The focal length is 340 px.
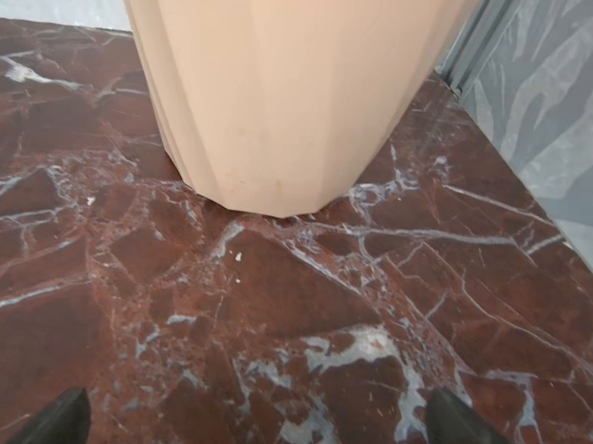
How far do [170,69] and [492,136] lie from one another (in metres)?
0.413

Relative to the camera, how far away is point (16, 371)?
0.471 ft

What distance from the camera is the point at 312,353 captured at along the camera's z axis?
18.4 cm

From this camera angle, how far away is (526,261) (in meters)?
0.263

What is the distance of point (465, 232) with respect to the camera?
0.881 ft

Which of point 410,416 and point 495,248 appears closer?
point 410,416

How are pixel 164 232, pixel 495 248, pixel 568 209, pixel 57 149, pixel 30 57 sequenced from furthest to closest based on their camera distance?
1. pixel 568 209
2. pixel 30 57
3. pixel 495 248
4. pixel 57 149
5. pixel 164 232

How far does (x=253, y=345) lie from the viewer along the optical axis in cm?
17.8

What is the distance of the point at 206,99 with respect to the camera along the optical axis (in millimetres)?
158

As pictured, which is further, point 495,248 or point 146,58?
point 495,248

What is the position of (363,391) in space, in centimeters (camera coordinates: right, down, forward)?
(3.2, 7.8, 17.8)

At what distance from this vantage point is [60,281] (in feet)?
0.565

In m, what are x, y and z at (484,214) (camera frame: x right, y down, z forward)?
(0.143, -0.006, 0.286)

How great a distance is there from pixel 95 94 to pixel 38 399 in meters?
0.231

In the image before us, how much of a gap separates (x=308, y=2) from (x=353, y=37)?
2.2 centimetres

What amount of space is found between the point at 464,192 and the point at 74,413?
0.296 m

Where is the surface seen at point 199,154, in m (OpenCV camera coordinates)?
(-0.057, -0.037, 0.192)

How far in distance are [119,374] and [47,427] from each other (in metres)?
0.088

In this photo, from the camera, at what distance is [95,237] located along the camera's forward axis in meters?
0.193

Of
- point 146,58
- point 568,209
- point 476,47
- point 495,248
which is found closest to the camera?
point 146,58

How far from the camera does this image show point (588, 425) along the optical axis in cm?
19.8

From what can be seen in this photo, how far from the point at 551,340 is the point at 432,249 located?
0.078 metres

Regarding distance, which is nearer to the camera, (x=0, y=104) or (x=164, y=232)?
(x=164, y=232)
